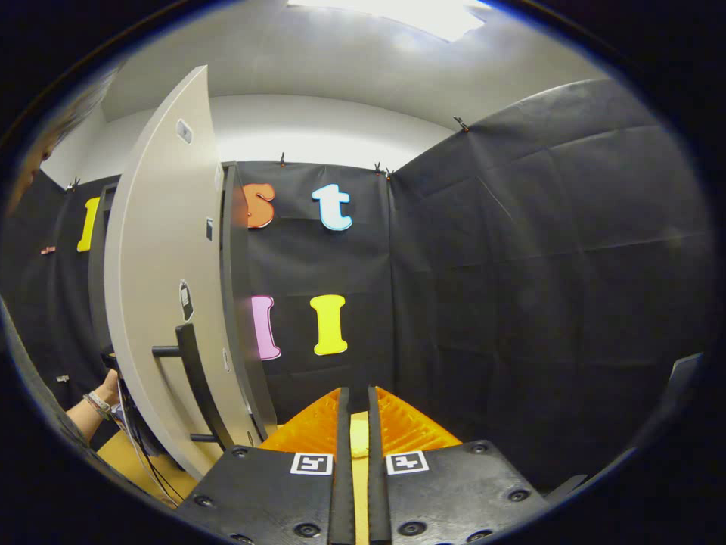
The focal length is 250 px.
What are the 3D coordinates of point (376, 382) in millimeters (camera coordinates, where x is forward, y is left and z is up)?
(1034, -66, -587)

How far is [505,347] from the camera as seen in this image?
60.7 cm

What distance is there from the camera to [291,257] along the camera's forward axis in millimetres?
971

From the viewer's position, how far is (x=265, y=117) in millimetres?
1044

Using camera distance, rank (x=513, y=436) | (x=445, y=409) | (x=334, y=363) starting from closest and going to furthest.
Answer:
(x=513, y=436), (x=445, y=409), (x=334, y=363)

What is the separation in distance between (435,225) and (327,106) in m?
1.21

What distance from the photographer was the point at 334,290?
1.03 m

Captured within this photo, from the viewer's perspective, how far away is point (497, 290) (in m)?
0.66

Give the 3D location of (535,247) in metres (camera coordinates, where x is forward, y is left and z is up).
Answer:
(0.540, -0.474, 0.079)

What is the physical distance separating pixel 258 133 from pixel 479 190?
1133 millimetres

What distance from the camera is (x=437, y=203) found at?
0.90 m

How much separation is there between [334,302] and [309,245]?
0.29m

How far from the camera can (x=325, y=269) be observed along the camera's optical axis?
102.5 cm

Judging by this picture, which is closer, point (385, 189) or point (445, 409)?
point (445, 409)

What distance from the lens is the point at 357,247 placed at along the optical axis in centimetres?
109.9

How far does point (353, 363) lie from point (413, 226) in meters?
0.74

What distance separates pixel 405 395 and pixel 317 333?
550mm

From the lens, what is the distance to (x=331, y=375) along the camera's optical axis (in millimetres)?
966

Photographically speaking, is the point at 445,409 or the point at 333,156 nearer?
the point at 445,409

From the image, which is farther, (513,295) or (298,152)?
(298,152)

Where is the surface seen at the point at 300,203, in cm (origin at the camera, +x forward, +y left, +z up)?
(102.5, 27.8, 35.4)

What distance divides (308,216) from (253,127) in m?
0.72

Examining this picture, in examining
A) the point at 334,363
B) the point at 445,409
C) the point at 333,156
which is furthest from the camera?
the point at 333,156
